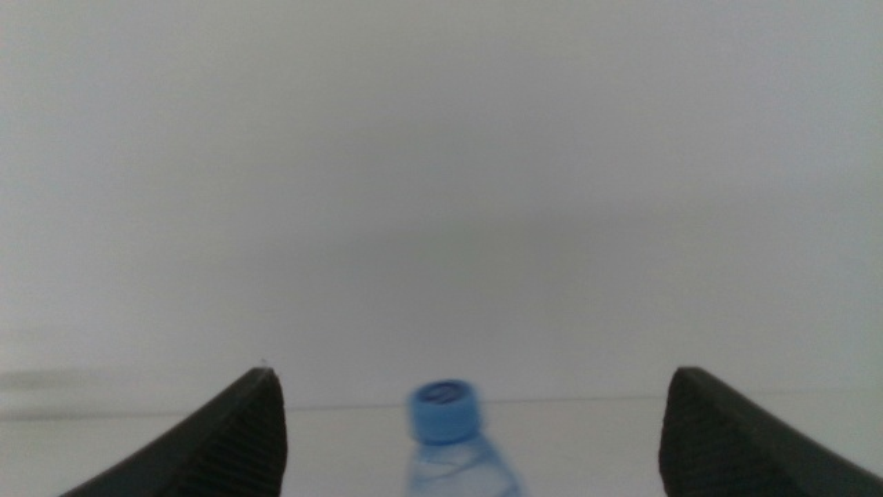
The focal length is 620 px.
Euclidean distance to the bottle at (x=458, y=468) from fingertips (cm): 15.5
